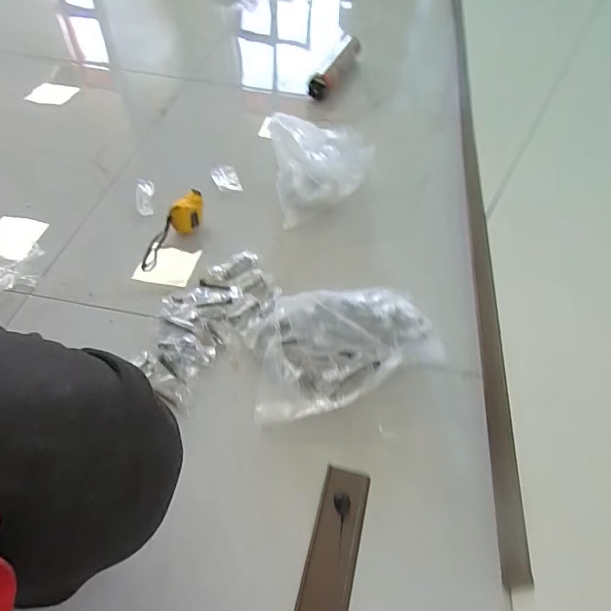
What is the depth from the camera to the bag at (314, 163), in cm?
89.6
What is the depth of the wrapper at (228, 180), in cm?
95.3
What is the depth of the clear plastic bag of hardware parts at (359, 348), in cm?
65.6
